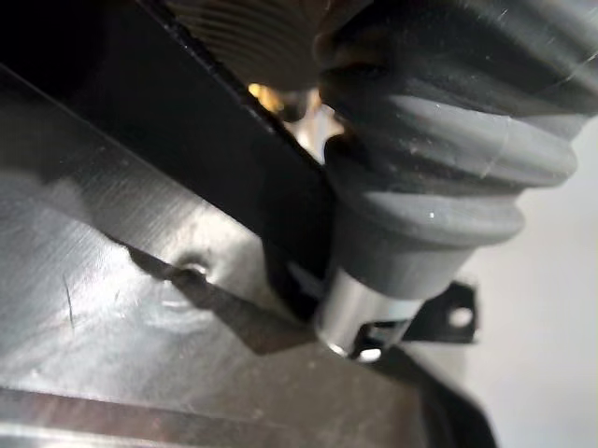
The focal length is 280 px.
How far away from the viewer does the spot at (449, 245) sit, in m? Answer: Approximately 0.062 m.
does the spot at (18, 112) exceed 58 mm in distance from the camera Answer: Yep
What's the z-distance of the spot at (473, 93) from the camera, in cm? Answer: About 5.3 cm.
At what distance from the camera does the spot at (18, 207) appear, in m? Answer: About 0.086 m.
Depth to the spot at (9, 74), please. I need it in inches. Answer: Close to 2.7 in.
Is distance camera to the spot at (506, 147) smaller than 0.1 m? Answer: Yep
